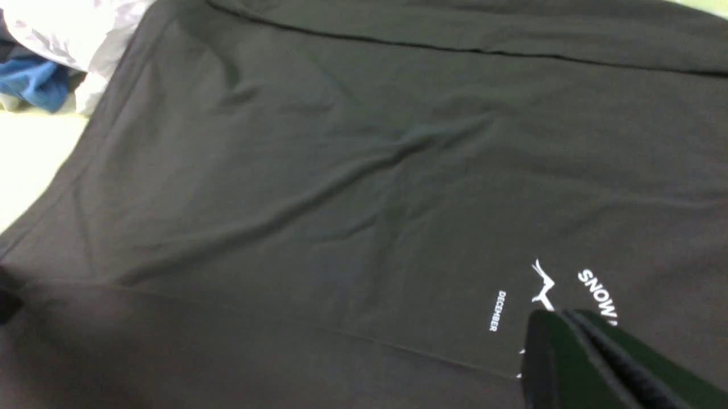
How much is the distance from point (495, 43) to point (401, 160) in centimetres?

~17.0 cm

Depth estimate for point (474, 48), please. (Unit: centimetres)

~50.9 cm

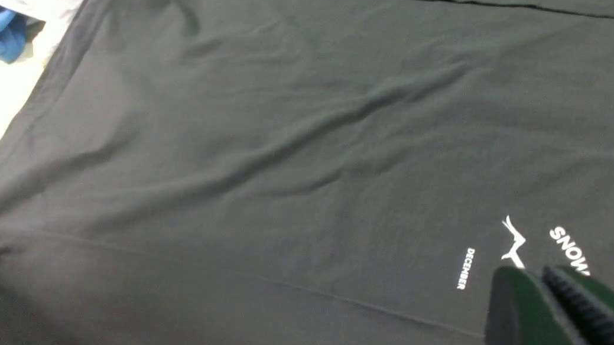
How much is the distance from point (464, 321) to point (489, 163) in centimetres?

~12.1 cm

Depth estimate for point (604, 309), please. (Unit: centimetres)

~8.9 cm

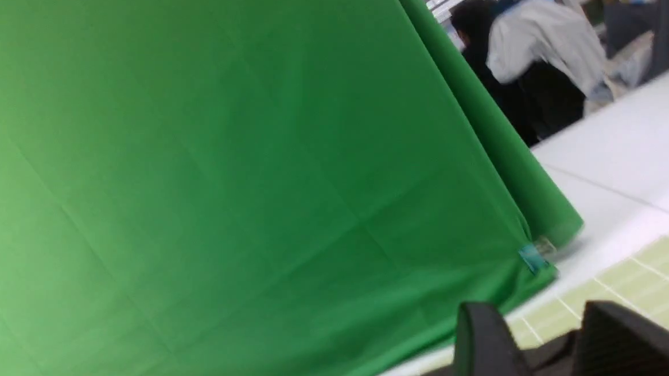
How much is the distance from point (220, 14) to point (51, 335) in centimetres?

~49.5 cm

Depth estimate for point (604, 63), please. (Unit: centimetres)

~158.8 cm

